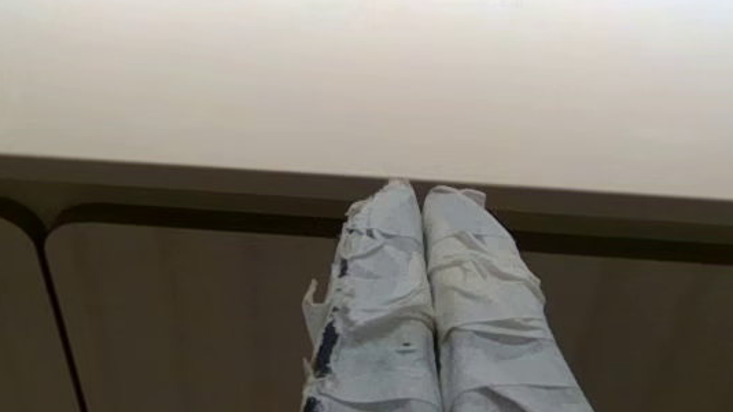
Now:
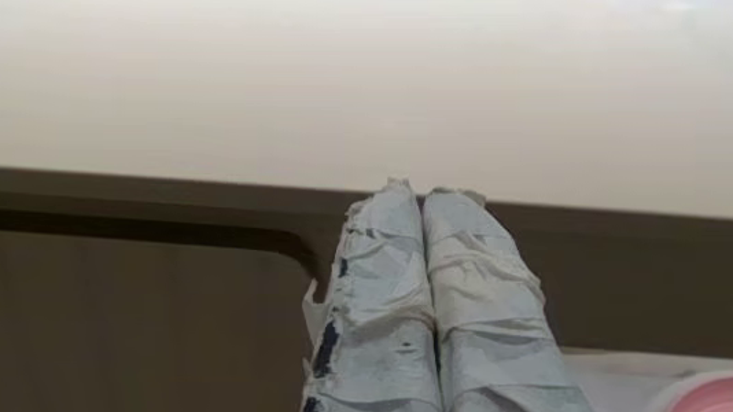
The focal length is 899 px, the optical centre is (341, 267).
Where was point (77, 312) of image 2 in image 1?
[577, 331]
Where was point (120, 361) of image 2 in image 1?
[595, 381]
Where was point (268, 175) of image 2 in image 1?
out of view
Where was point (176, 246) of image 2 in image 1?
[721, 263]
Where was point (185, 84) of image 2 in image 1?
[681, 99]
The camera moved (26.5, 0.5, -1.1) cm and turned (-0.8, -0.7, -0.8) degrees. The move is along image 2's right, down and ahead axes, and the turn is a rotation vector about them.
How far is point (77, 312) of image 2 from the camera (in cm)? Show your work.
Same point in image 1: (577, 331)
Lens distortion: small
Corrected for the turn = (577, 331) rotated by (0.8, 0.7, 0.8) degrees = (588, 322)
Shift in x = 588 - 77 = 511 px
Pixels from centre = 588 - 341 = 247 px
Depth = (focal length × move right - pixels from centre × move ahead) / shift = (899 × 26.5 - 247 × (-1.1)) / 511 = (23823.5 - (-271.7)) / 511 = 24095.2 / 511 = 47.2 cm
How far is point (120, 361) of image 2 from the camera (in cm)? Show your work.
Same point in image 1: (595, 381)
Lens distortion: small
Corrected for the turn = (595, 381) rotated by (0.8, 0.7, 0.8) degrees = (605, 372)
Shift in x = 605 - 120 = 485 px
Pixels from centre = 605 - 341 = 264 px
Depth = (focal length × move right - pixels from centre × move ahead) / shift = (899 × 26.5 - 264 × (-1.1)) / 485 = (23823.5 - (-290.4)) / 485 = 24113.9 / 485 = 49.7 cm
